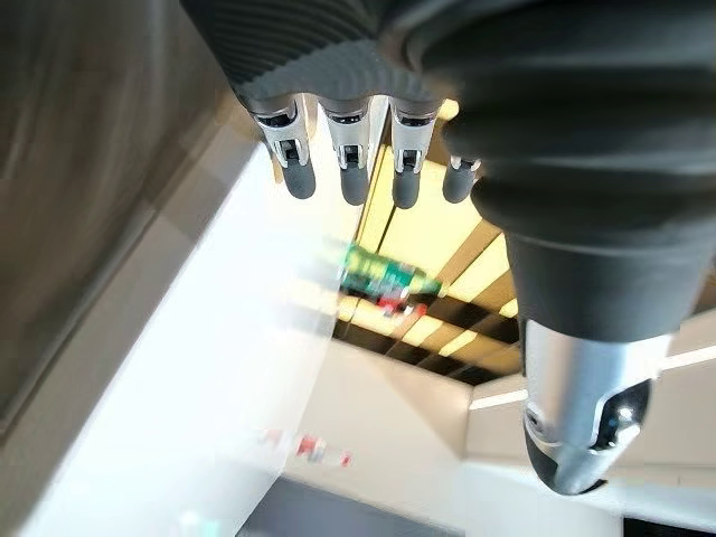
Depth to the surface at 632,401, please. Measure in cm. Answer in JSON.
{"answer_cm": 7.4}

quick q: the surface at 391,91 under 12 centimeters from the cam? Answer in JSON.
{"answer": true}

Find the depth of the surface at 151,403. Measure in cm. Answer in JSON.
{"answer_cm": 10.2}

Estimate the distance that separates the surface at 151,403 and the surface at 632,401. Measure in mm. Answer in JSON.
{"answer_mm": 122}

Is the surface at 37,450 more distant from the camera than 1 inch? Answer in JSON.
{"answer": true}

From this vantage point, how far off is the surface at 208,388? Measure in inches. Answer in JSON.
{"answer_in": 5.9}

